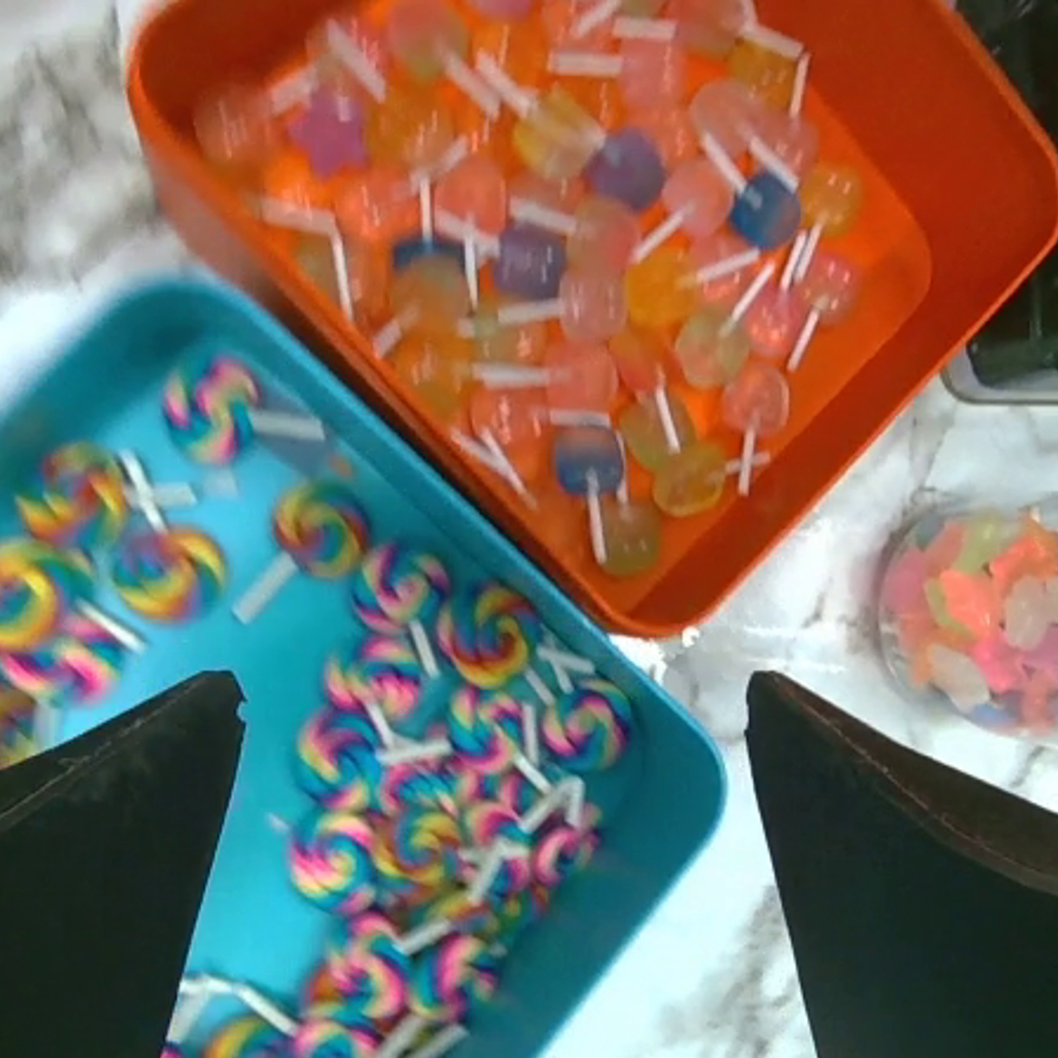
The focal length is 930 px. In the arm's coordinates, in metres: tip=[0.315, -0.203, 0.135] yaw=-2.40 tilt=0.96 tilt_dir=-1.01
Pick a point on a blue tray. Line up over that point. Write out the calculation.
Blue tray: at (258, 934)
Spot straight below the gripper: (401, 670)
Gap right in the picture ≈ -0.038 m
Gap up in the picture ≈ -0.071 m
Picture right, in the arm's axes = (cos(yaw), sin(yaw)) = (cos(-2.40), sin(-2.40)) = (-0.737, -0.675)
Picture up, in the arm's axes = (-sin(yaw), cos(yaw)) = (0.675, -0.737)
Move = gap right × picture right + gap up × picture up = -0.038 × (-0.737, -0.675) + (-0.071) × (0.675, -0.737) = (-0.020, 0.078) m
Goal = tip + move = (0.315, -0.203) + (-0.020, 0.078) = (0.295, -0.125) m
Distance to move = √((-0.020)² + 0.078²) = 0.081 m
Lined up before the move (within 0.02 m)? 0.081 ≥ 0.02, so no
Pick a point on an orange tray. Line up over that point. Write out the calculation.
Orange tray: at (908, 100)
Spot straight below the gripper: (401, 670)
Gap right in the picture ≈ 0.150 m
Gap up in the picture ≈ 0.173 m
Picture right, in the arm's axes = (cos(yaw), sin(yaw)) = (cos(-2.40), sin(-2.40)) = (-0.737, -0.675)
Picture up, in the arm's axes = (-sin(yaw), cos(yaw)) = (0.675, -0.737)
Move = gap right × picture right + gap up × picture up = 0.150 × (-0.737, -0.675) + 0.173 × (0.675, -0.737) = (0.006, -0.229) m
Goal = tip + move = (0.315, -0.203) + (0.006, -0.229) = (0.321, -0.432) m
Distance to move = √(0.006² + (-0.229)²) = 0.229 m
Lined up before the move (within 0.02 m)? 0.229 ≥ 0.02, so no
